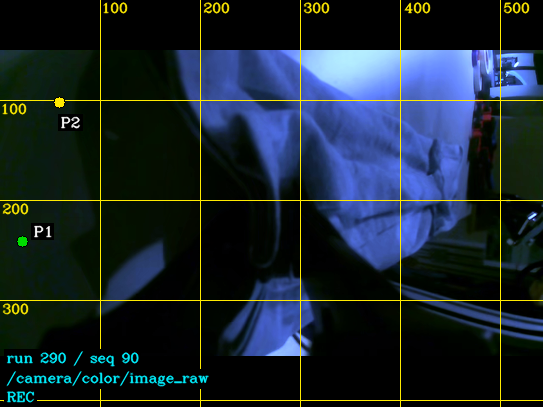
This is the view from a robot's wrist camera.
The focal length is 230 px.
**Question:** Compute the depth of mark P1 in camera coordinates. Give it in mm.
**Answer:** Roughly 80 mm

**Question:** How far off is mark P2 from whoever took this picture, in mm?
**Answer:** Roughly 80 mm

